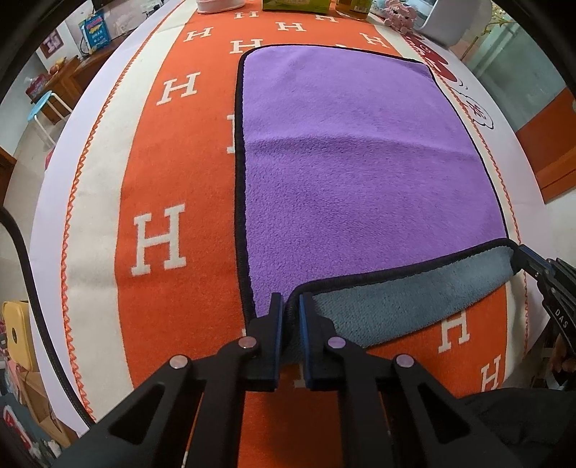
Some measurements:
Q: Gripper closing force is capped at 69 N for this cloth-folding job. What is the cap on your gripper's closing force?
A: 69 N
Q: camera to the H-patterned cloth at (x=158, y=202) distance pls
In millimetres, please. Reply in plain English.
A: It's 146 millimeters away.
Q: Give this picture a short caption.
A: Gripper folding a purple cloth
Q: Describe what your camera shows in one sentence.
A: Two black gripper fingers are at the edge of a purple cloth with black trim, its near corner folded over to show a grey underside, on an orange and white runner patterned with the letter H.
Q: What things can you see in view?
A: A purple cloth with a grey underside, an orange and white runner with H letters, a white table, black gripper parts, and some items at the table's far edge.
